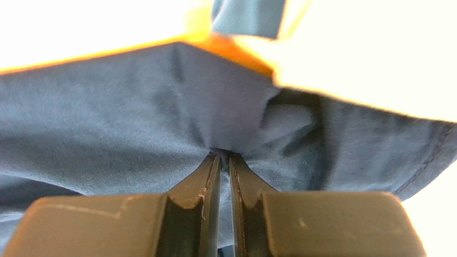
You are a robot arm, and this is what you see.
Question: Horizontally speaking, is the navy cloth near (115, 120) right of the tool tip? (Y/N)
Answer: N

